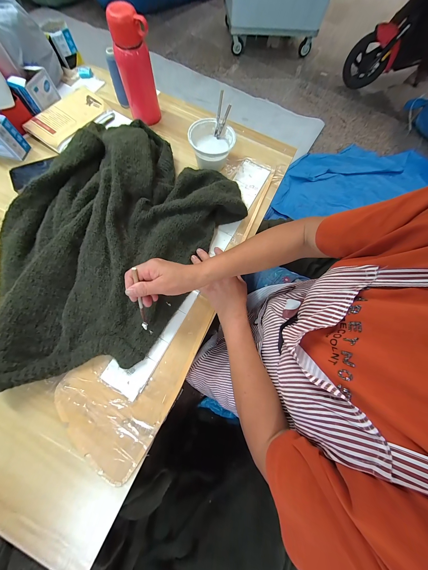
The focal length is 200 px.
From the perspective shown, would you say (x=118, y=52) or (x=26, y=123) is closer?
(x=118, y=52)

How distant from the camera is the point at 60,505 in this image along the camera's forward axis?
313 millimetres

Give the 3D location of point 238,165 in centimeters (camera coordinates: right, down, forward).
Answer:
(6.8, -32.5, 53.5)

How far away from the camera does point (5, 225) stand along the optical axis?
39.7cm

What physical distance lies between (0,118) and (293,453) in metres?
0.867

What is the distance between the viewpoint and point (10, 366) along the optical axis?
0.326 m

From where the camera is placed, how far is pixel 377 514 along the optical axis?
0.138m

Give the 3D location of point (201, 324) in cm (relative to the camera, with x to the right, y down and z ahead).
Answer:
(-2.6, 8.3, 41.2)

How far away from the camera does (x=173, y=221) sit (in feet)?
1.403

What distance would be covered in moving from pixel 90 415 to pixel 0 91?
0.746 m

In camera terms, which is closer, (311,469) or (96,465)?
(311,469)

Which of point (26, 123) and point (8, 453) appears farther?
point (26, 123)

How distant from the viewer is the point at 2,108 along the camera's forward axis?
1.551 ft

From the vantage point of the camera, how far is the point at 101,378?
36.6cm

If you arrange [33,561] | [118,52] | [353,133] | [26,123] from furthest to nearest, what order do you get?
[353,133], [26,123], [118,52], [33,561]

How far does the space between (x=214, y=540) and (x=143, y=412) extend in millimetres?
523

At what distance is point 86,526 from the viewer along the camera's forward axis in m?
0.307

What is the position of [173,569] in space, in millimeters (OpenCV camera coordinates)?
(-109, 765, 530)

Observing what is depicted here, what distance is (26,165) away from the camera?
1.655 ft

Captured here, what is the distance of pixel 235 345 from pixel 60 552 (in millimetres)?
402

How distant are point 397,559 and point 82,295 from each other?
483 millimetres

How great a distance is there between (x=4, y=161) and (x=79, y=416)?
64.1 centimetres

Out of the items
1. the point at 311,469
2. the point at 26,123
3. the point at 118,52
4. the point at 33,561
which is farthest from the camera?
the point at 26,123
